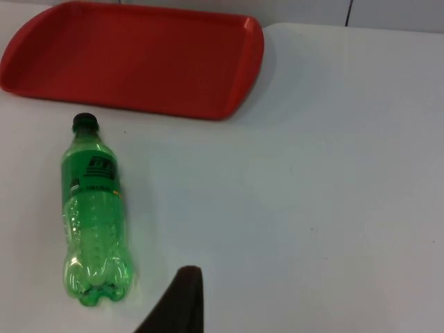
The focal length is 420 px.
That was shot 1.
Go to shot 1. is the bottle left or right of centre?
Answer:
left
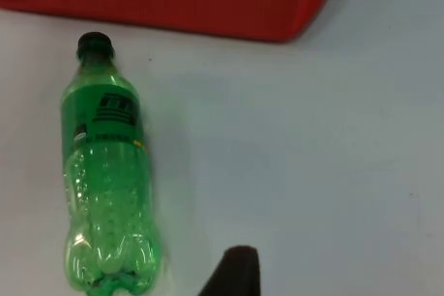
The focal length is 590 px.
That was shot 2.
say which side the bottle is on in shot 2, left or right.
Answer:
left
